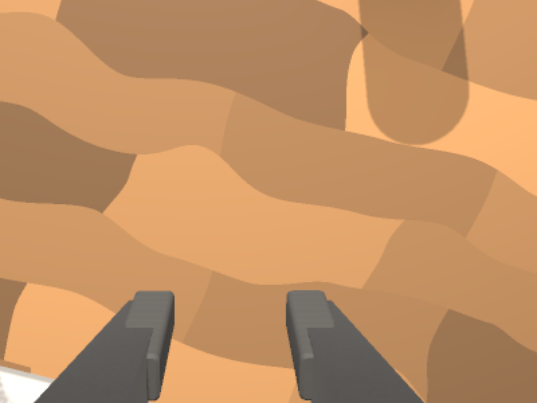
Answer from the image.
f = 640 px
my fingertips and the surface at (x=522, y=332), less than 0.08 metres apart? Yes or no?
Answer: No.
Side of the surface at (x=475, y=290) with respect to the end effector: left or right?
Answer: right
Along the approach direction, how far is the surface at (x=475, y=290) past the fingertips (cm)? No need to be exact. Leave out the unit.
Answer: 13
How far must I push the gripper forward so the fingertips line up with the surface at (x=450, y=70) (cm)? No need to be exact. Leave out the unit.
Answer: 12
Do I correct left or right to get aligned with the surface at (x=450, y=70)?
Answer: right
